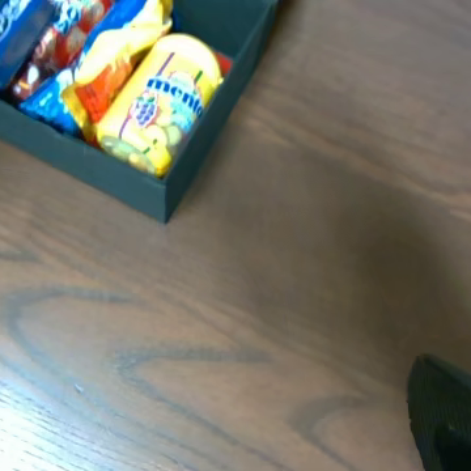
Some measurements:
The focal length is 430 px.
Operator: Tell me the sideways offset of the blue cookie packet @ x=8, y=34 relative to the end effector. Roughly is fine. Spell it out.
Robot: One hundred thirty-six millimetres to the left
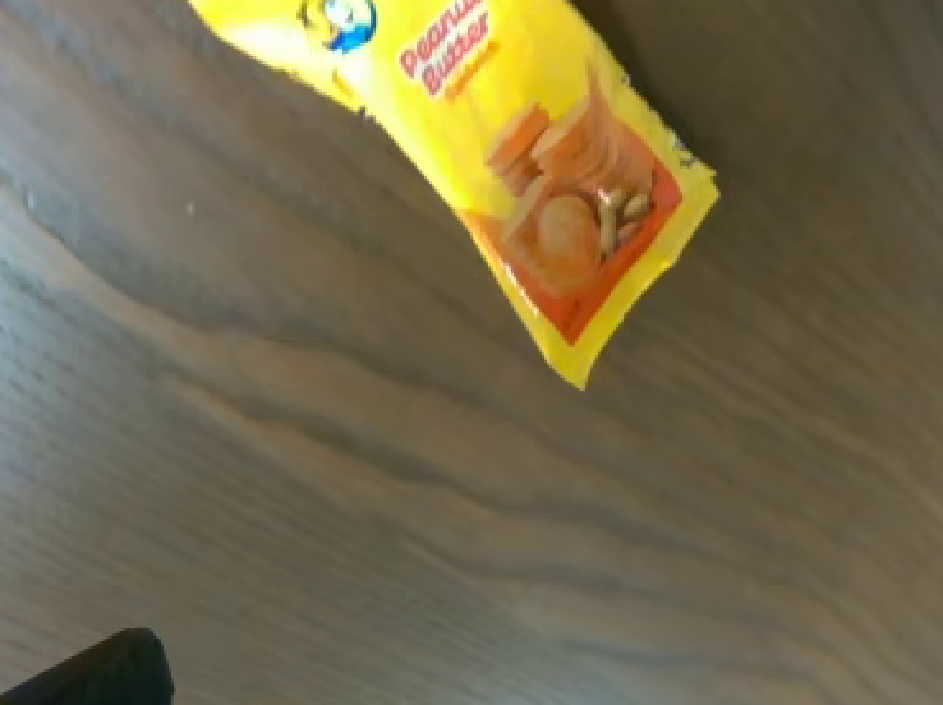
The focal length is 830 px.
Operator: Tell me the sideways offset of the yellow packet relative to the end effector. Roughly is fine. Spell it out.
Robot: Twenty-seven millimetres to the left
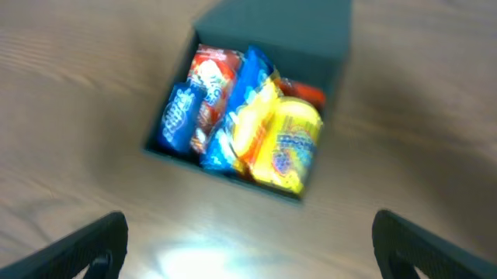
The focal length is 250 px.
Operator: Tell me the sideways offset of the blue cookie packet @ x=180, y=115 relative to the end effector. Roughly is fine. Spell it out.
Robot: Eighty-one millimetres to the left
